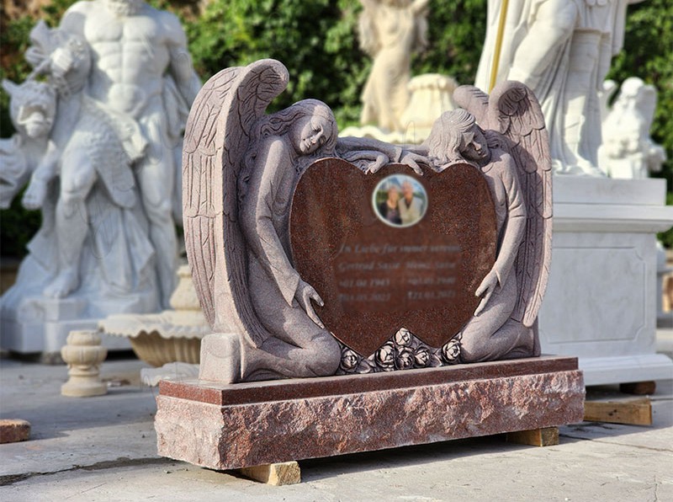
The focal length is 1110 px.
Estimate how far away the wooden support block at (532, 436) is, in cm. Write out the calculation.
Endpoints: (507, 440), (559, 435)
Physical span ~ 26.6 cm
Span in the image = sqrt((559 - 507)**2 + (440 - 435)**2) = 52 px
Distance from the camera = focal length * physical span / span in the image = 1110 * 26.6 / 52 = 567.8 cm
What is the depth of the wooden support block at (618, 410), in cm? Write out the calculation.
Endpoints: (584, 412), (652, 412)
Physical span ~ 38.6 cm
Span in the image = 652 - 584 = 68 px
Distance from the camera = focal length * physical span / span in the image = 1110 * 38.6 / 68 = 630.1 cm
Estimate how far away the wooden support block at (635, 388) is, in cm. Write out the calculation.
Endpoints: (619, 390), (656, 387)
Physical span ~ 24.9 cm
Span in the image = sqrt((656 - 619)**2 + (390 - 387)**2) = 37 px
Distance from the camera = focal length * physical span / span in the image = 1110 * 24.9 / 37 = 747.0 cm
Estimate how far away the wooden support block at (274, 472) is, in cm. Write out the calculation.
Endpoints: (240, 473), (299, 466)
Physical span ~ 25.1 cm
Span in the image = sqrt((299 - 240)**2 + (473 - 466)**2) = 59 px
Distance from the camera = focal length * physical span / span in the image = 1110 * 25.1 / 59 = 472.2 cm
